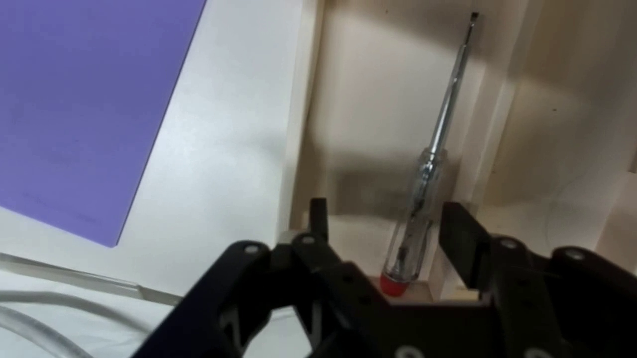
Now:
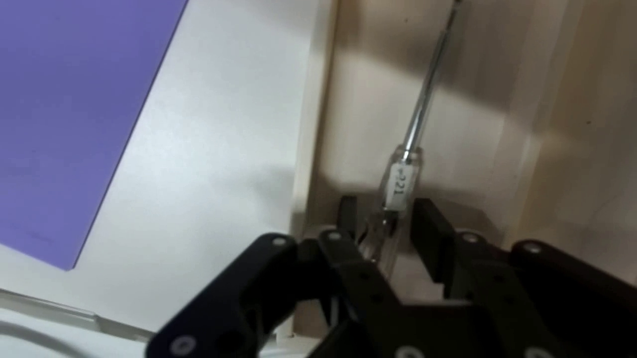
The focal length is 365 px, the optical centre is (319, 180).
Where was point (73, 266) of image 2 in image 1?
[116, 243]
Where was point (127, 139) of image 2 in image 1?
[158, 125]
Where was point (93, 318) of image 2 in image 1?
[136, 288]
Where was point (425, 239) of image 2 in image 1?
on the gripper
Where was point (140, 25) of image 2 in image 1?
[165, 18]
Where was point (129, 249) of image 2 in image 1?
[165, 225]
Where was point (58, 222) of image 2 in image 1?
[100, 202]
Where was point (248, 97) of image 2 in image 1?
[266, 80]
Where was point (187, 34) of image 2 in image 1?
[208, 24]
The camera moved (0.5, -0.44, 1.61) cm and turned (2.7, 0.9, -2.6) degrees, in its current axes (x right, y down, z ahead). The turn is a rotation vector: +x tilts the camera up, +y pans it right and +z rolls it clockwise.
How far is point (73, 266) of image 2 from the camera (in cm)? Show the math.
Same point in image 1: (116, 243)
Lens distortion: small
Without the rotation = (116, 243) rotated by (-2.7, -0.9, 2.6) degrees = (103, 252)
Parallax in x = 103 - 73 = 30 px
Pixels from centre = 103 - 319 = -216 px
Depth = (focal length * move right - pixels from centre * move ahead) / parallax = (365 * 0.5 - (-216) * 1.61) / 30 = (182.5 - (-347.76)) / 30 = 530.26 / 30 = 17.7 cm
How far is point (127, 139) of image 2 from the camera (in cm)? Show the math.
Same point in image 1: (158, 125)
Lens distortion: small
Without the rotation = (158, 125) rotated by (-2.7, -0.9, 2.6) degrees = (154, 135)
Parallax in x = 154 - 127 = 27 px
Pixels from centre = 154 - 319 = -165 px
Depth = (focal length * move right - pixels from centre * move ahead) / parallax = (365 * 0.5 - (-165) * 1.61) / 27 = (182.5 - (-265.65)) / 27 = 448.15 / 27 = 16.6 cm
